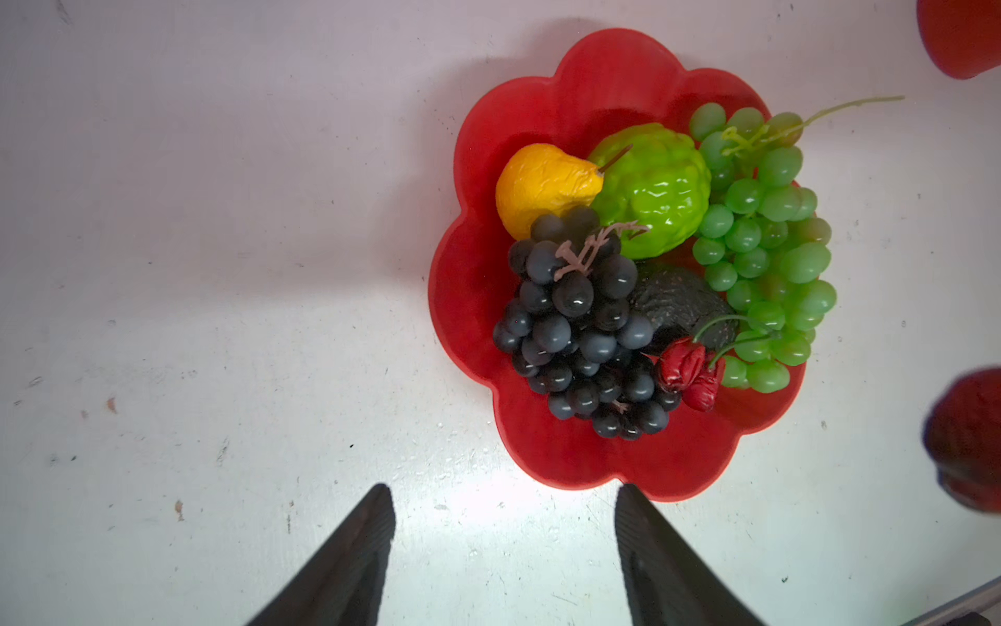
Q1. Suppose the image is cut in two down the middle and only the right piece is saved. Is the bumpy lime-green ball located at (655, 192) in the saved piece?
A1. yes

Q2. Hit the bumpy lime-green ball located at (655, 192) from its left side, as seen in the image: would it move toward the picture's middle?
A2. no

